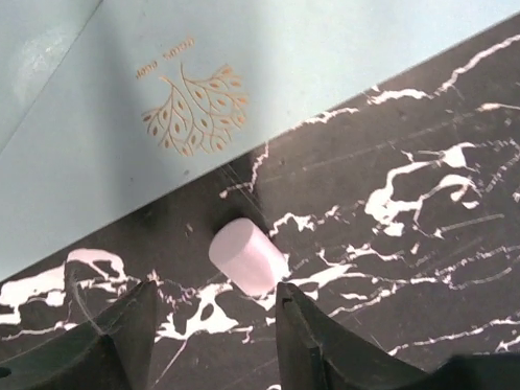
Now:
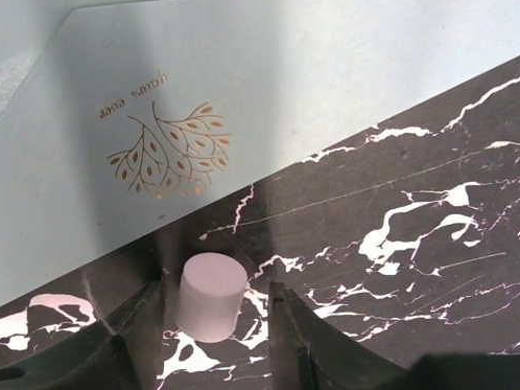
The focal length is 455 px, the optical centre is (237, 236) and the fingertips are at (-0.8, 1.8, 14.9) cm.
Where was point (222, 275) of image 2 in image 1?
[240, 236]
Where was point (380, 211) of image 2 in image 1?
[383, 171]
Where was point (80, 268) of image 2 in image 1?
[114, 223]
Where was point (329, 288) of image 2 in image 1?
[338, 247]
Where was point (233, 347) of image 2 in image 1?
[250, 307]
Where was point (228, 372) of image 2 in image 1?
[245, 334]
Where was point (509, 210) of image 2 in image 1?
[503, 172]
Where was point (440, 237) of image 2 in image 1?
[440, 198]
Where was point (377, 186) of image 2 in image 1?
[379, 146]
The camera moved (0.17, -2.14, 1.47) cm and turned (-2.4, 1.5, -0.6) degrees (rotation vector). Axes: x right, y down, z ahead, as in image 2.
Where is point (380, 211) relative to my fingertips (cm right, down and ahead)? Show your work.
Match in image 1: (383, 171)
Lens distortion: small
With the camera's turn undone = (383, 171) rotated by (2.4, -1.5, 0.6) degrees = (372, 154)
Shift in y = 154 − 211 = -57 px
Pixels from centre = 154 − 236 = -82 px
Depth = (focal length × move down − pixels from centre × move ahead) ÷ shift = (455 × (-2.14) − (-82) × 1.47) ÷ (-57) = (-973.7 − (-120.54)) ÷ (-57) = -853.16 ÷ (-57) = 15.0 cm
Right of the camera = (x − centre x) × depth ÷ focal length = (380 − 237) × 15.0 ÷ 455 = 4.7 cm
Down from the camera = (y − centre y) × depth ÷ focal length = (211 − 236) × 15.0 ÷ 455 = -0.8 cm
Offset = (right, down, depth) − fingertips = (4.7, -0.8, 15.0) − (-0.8, 1.8, 14.9) = (5.5, -2.6, 0.1) cm
Between the fingers? no
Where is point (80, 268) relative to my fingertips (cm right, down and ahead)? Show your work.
Match in image 1: (114, 223)
Lens distortion: small
With the camera's turn undone = (114, 223) rotated by (2.4, -1.5, 0.6) degrees = (101, 202)
Shift in y = 202 − 268 = -66 px
Pixels from centre = 202 − 236 = -34 px
Depth = (focal length × move down − pixels from centre × move ahead) ÷ shift = (455 × (-2.14) − (-34) × 1.47) ÷ (-66) = (-973.7 − (-49.98)) ÷ (-66) = -923.72 ÷ (-66) = 14.0 cm
Right of the camera = (x − centre x) × depth ÷ focal length = (80 − 237) × 14.0 ÷ 455 = -4.8 cm
Down from the camera = (y − centre y) × depth ÷ focal length = (268 − 236) × 14.0 ÷ 455 = 1.0 cm
Offset = (right, down, depth) − fingertips = (-4.8, 1.0, 14.0) − (-0.8, 1.8, 14.9) = (-4.0, -0.8, -0.9) cm
Between the fingers? maybe
